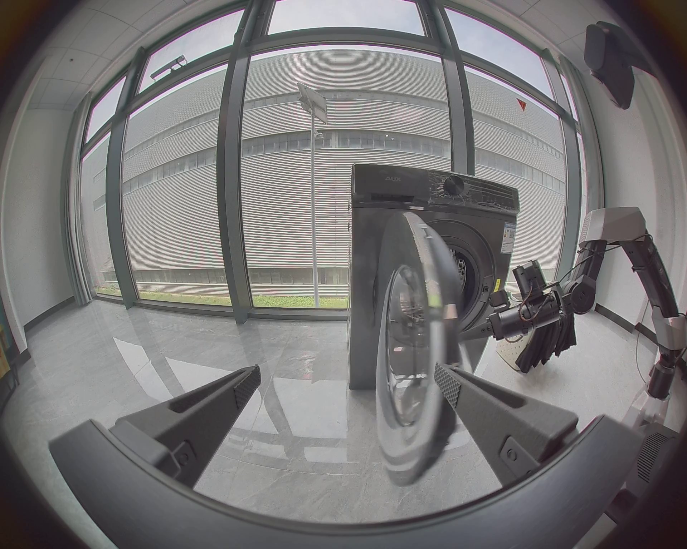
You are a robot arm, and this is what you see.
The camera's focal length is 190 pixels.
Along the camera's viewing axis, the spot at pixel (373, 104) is 898 millimeters out.
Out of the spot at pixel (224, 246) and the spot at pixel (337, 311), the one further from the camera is the spot at pixel (337, 311).
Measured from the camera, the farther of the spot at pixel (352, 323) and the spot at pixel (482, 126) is the spot at pixel (482, 126).
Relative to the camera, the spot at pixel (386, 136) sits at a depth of 966 millimeters.
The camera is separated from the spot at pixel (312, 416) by 582 millimeters.
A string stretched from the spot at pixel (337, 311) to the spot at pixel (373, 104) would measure 1395 millimeters.
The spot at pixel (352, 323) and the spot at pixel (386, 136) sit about 1102 millimeters from each other.
